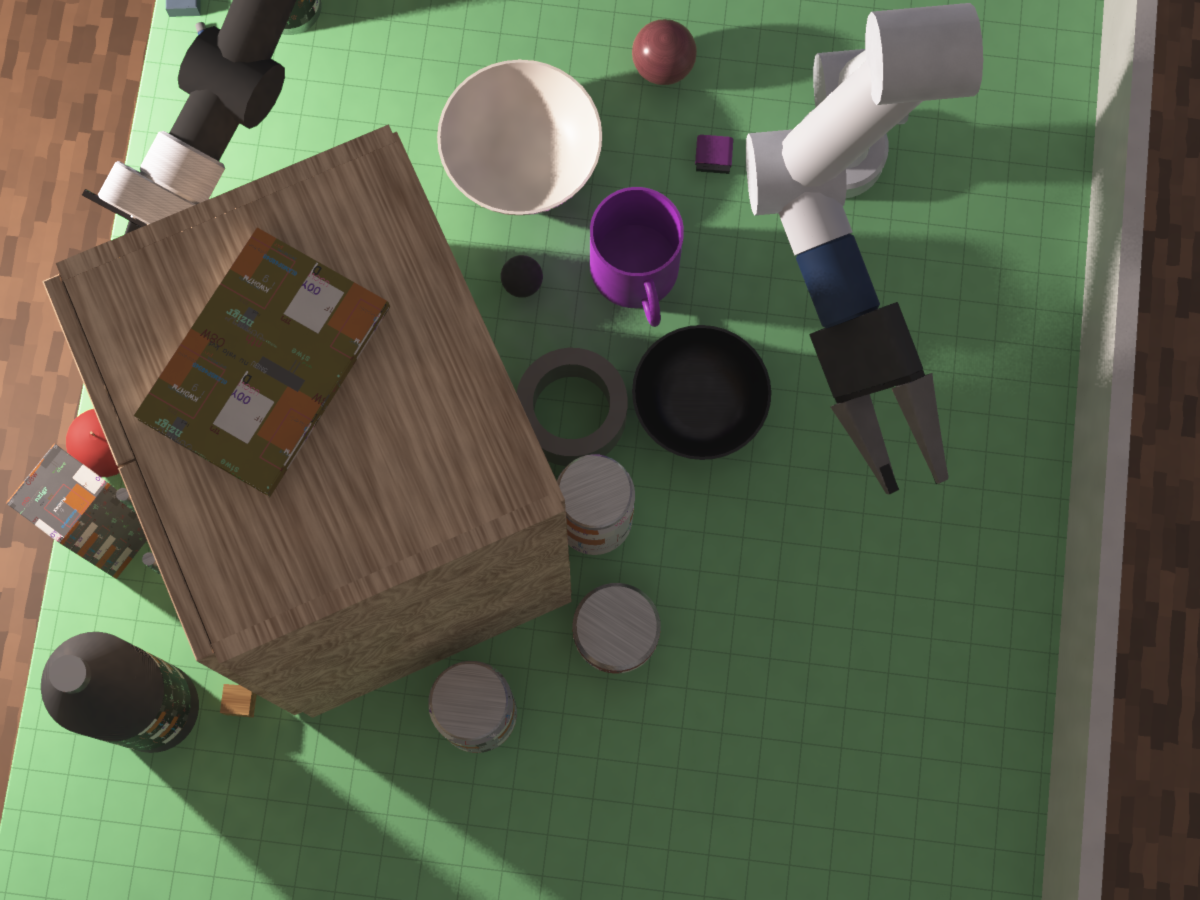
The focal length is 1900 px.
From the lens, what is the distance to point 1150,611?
2.54m

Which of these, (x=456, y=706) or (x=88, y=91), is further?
(x=88, y=91)

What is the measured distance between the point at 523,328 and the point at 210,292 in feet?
1.75

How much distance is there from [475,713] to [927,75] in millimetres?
683

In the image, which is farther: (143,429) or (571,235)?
(571,235)

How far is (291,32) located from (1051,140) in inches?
31.56

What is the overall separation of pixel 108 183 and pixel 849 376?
677 mm

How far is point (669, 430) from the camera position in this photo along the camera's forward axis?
74.70 inches

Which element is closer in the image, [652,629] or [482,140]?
[652,629]

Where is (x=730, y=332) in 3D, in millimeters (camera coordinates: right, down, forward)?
(129, -117, 1886)

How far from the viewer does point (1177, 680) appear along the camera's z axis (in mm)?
2523

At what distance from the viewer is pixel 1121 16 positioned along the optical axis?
1922 millimetres

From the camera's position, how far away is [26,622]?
2.53m

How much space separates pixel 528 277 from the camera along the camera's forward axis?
1900 millimetres

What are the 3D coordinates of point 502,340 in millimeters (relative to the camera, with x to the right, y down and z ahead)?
(-99, -111, 1928)

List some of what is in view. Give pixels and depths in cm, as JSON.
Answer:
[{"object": "bottle", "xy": [118, 693], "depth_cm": 159.2}, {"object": "box", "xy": [80, 512], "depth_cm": 167.9}]

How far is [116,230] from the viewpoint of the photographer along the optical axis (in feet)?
6.40

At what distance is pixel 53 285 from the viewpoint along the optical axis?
4.736 ft
